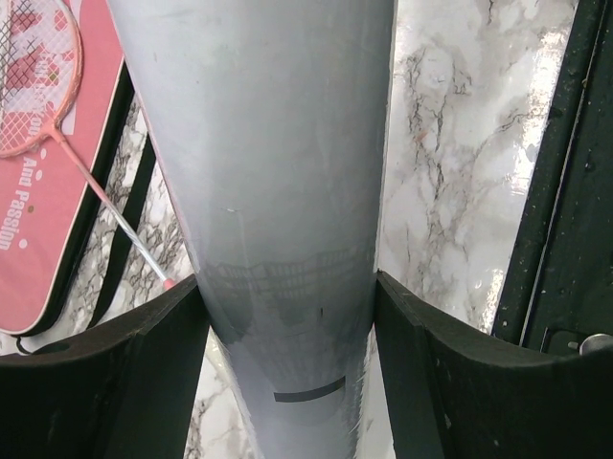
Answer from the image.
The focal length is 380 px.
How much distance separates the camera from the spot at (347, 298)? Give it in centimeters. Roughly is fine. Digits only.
11
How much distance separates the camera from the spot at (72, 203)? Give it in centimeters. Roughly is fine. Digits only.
39
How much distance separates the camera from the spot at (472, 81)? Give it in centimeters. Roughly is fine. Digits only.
31
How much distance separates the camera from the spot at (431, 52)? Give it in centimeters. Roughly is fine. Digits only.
32
